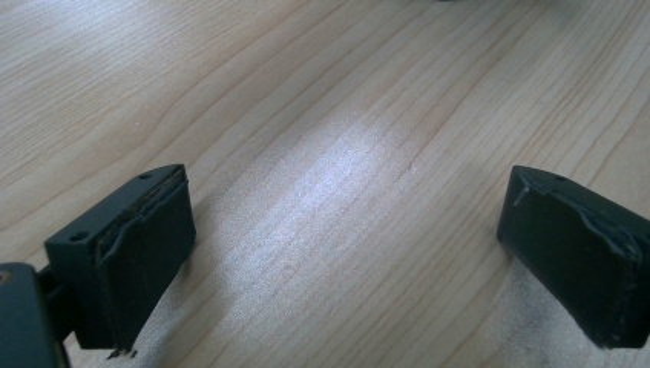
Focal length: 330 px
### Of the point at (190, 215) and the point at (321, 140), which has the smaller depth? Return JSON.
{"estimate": "point at (190, 215)"}

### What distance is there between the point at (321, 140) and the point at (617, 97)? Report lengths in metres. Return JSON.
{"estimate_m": 0.112}

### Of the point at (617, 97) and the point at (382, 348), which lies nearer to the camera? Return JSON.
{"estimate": "point at (382, 348)"}

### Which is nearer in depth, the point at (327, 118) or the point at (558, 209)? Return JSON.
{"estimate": "point at (558, 209)"}

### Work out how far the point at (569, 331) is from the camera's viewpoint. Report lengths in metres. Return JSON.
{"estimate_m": 0.091}

